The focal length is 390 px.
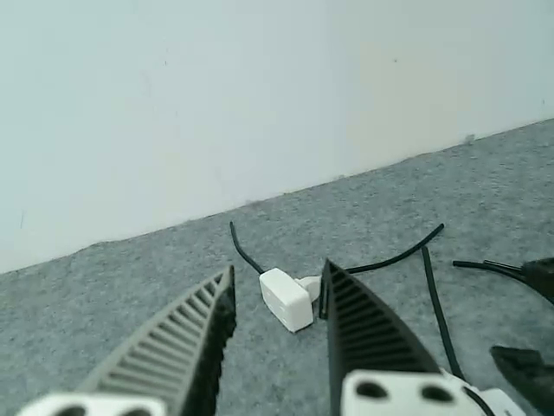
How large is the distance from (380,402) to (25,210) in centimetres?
44.8

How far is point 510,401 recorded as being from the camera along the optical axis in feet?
0.655

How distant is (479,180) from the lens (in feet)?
1.434

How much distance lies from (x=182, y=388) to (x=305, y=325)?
0.724 ft

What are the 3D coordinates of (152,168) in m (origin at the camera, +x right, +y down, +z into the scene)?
(-0.136, -0.044, 0.435)

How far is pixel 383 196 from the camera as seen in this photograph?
1.458 ft

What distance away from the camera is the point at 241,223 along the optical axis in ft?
1.459

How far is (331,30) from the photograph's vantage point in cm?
43.0

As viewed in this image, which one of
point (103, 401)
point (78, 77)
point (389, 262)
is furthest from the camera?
point (78, 77)

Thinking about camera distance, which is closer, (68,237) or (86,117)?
(86,117)

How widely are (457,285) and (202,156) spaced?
29.1cm

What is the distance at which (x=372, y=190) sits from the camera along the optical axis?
1.513 ft

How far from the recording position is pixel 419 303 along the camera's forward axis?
0.958 feet

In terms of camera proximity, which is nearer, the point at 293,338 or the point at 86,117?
the point at 293,338

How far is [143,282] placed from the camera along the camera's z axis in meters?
0.377

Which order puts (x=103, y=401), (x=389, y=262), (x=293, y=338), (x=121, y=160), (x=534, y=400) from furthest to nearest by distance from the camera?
1. (x=121, y=160)
2. (x=389, y=262)
3. (x=293, y=338)
4. (x=534, y=400)
5. (x=103, y=401)

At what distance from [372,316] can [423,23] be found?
457mm

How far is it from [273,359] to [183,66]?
0.299m

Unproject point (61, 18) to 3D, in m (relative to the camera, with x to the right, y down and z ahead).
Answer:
(-0.198, -0.175, 0.360)

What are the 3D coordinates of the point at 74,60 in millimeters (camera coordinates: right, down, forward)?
(-193, -142, 376)

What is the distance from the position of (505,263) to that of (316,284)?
0.153 m

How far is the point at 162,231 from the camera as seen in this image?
1.507ft

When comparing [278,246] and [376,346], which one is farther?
[278,246]
